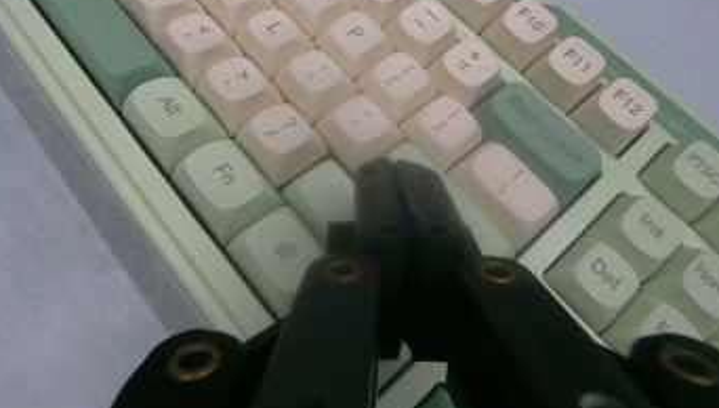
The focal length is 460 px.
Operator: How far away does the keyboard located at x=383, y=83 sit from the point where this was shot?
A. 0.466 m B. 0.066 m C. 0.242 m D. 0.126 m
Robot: D.
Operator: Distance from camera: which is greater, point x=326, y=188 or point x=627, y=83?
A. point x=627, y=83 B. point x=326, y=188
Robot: A.
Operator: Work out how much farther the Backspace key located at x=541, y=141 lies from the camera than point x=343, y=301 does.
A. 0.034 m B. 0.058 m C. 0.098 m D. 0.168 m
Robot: B.
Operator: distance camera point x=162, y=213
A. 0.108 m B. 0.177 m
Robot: A.
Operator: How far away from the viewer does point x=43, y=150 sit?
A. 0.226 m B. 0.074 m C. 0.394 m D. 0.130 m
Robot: D.
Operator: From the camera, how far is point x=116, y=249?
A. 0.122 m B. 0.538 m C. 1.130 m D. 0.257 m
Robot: A.
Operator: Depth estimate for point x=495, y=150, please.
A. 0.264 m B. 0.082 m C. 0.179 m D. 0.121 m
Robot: D.
